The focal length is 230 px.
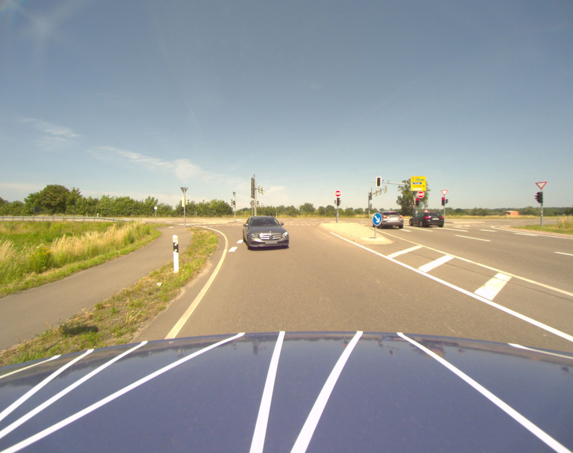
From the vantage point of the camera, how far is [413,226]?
75.8ft

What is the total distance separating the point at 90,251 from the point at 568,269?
54.9ft

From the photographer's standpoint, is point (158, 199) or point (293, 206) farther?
point (158, 199)

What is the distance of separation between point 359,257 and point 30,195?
310ft

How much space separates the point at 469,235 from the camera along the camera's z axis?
14.5 meters

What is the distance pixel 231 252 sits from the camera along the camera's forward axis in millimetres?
10484

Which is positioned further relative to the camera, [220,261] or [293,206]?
[293,206]

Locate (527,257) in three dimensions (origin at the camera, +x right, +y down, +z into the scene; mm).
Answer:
(7804, 1000, 7632)

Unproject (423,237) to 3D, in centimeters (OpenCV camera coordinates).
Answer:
(826, 62, 1402)

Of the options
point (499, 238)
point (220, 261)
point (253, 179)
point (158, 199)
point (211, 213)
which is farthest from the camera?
point (158, 199)

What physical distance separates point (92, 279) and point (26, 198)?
89.1 meters

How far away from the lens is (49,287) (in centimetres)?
630

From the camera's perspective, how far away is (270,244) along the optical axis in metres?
9.71

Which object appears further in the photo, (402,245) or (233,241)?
(233,241)

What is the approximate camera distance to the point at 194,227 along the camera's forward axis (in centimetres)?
2532

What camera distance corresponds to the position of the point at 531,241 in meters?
11.3

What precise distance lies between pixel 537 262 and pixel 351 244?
6.40 m

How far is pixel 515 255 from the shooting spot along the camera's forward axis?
8077 mm

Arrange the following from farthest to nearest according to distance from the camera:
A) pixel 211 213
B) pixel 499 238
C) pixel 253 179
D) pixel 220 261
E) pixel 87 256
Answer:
1. pixel 211 213
2. pixel 253 179
3. pixel 499 238
4. pixel 87 256
5. pixel 220 261

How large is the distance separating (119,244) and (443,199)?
118 feet

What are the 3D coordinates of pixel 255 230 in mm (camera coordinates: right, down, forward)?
(-1457, 163, 10604)

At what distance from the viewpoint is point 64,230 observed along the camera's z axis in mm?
31737

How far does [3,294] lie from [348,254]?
1000cm
